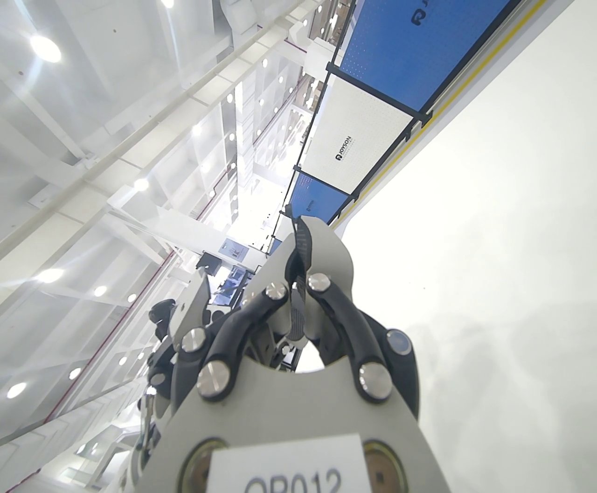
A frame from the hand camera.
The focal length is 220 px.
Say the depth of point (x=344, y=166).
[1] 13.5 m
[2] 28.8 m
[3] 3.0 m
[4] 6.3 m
3
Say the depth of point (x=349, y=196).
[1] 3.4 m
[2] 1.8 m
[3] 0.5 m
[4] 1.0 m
1
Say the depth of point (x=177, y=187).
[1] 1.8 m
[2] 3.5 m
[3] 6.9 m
3
